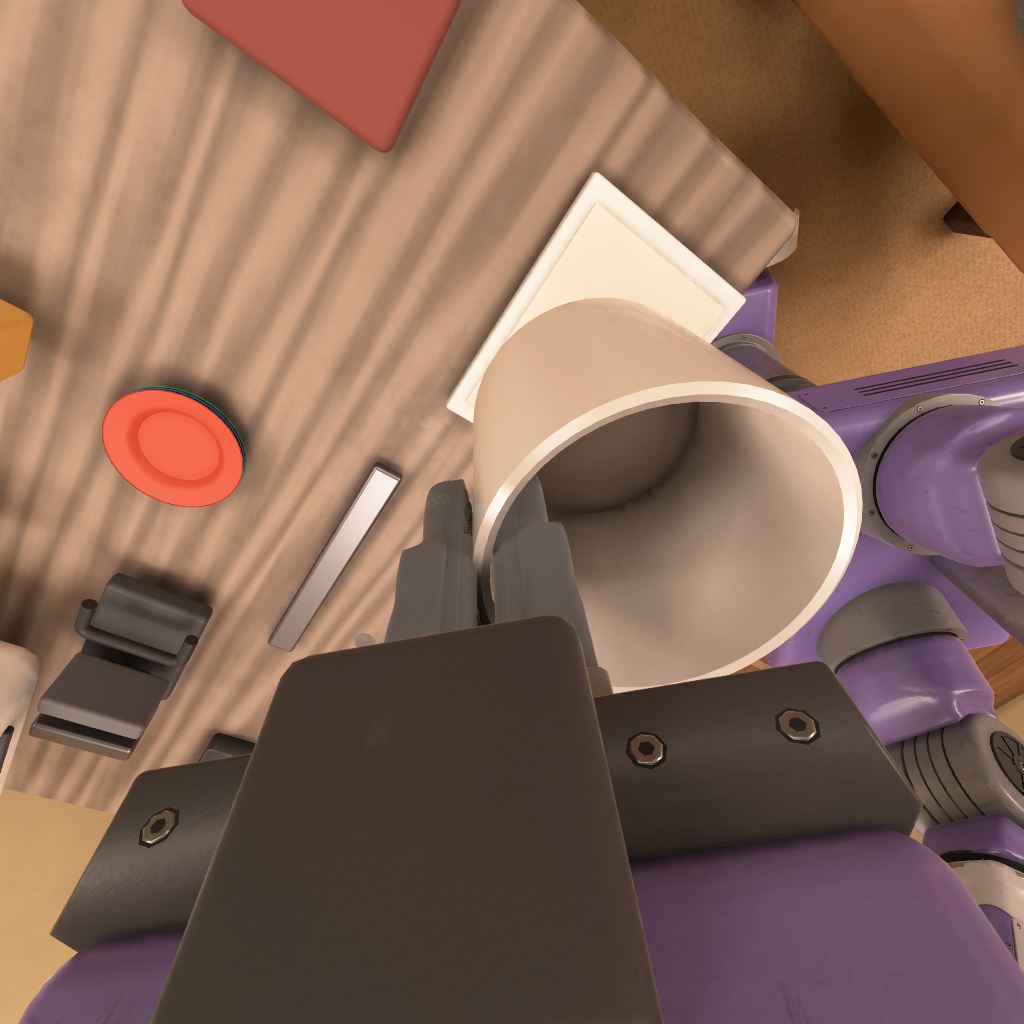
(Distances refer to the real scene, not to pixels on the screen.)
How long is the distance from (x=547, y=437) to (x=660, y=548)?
0.326ft

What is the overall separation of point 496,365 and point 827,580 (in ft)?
0.36

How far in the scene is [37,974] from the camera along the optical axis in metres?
1.54

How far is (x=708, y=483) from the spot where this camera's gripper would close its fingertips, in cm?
8.1

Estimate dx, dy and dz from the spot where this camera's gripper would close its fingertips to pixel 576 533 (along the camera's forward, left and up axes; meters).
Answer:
(0.048, -0.031, -0.007)

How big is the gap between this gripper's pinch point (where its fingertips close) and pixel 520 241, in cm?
48.3

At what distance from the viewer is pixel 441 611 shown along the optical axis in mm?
107

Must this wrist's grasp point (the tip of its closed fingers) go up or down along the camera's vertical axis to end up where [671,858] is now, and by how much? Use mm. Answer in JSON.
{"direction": "down", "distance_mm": 35}

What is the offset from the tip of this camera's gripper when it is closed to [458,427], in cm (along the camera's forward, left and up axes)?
(50.3, 5.9, 10.4)

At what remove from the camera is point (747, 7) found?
40.85 inches

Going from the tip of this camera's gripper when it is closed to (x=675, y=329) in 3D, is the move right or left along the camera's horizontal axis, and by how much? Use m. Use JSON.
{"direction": "right", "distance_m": 0.049}

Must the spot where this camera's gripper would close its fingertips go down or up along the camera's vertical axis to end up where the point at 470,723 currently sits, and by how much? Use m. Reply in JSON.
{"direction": "down", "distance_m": 0.017}

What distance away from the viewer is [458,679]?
0.166 feet

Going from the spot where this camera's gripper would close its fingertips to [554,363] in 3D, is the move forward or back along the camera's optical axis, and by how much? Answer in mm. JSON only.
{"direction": "back", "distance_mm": 24}

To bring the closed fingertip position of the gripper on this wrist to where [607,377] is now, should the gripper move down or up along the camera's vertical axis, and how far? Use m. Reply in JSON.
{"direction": "up", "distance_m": 0.029}

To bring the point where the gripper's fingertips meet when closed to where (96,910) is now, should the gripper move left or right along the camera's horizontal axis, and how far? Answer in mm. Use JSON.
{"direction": "left", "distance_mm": 40}

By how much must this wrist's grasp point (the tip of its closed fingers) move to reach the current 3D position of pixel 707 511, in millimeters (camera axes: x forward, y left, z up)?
(26, -72, 1)

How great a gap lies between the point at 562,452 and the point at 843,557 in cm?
10.1

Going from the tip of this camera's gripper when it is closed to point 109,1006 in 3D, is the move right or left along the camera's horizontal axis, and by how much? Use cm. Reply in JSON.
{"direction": "left", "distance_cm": 3.2}

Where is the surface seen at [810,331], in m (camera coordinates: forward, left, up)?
(1.385, -0.760, 0.460)
